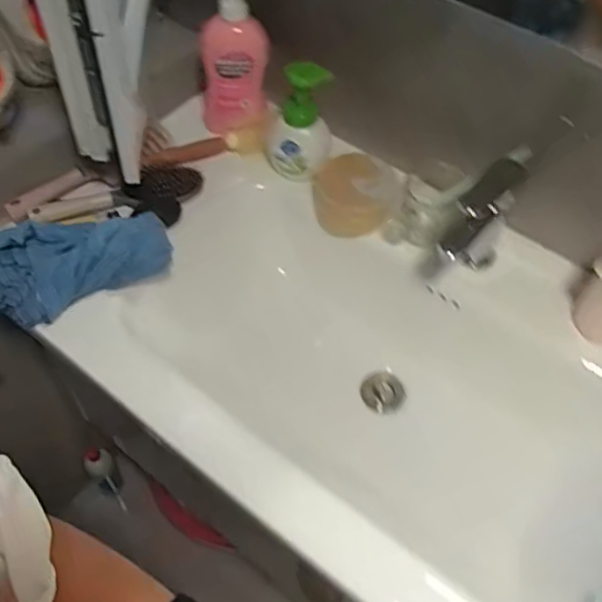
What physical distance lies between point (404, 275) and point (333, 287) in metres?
0.10

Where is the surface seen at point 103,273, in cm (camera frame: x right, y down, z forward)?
(-23.3, -3.2, 73.1)

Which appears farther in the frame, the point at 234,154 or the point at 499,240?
the point at 234,154

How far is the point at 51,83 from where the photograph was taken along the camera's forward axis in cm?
83.8

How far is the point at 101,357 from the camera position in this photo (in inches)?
40.07

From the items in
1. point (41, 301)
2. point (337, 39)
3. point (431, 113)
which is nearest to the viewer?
point (41, 301)

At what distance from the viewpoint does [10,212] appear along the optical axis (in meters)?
0.78

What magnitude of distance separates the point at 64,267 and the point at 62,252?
0.03m

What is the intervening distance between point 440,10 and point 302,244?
346 mm

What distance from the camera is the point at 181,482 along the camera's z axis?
3.870 ft

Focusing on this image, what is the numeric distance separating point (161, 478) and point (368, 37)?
33.91 inches

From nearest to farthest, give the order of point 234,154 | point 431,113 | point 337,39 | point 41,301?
1. point 41,301
2. point 337,39
3. point 234,154
4. point 431,113

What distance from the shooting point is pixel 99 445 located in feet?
4.16

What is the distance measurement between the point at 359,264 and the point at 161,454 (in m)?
0.58

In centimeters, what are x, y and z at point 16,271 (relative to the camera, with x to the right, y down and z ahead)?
(-32.8, -3.3, 71.1)

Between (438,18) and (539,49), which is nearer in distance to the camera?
(438,18)

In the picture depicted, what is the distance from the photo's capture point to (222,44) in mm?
823

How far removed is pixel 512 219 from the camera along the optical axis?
79.1cm

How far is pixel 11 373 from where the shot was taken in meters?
1.02

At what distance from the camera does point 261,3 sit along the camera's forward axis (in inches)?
30.27

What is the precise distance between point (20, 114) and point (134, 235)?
8.64 inches

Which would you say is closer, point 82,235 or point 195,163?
point 82,235

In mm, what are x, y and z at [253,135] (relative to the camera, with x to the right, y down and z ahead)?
(-67, -233, 887)
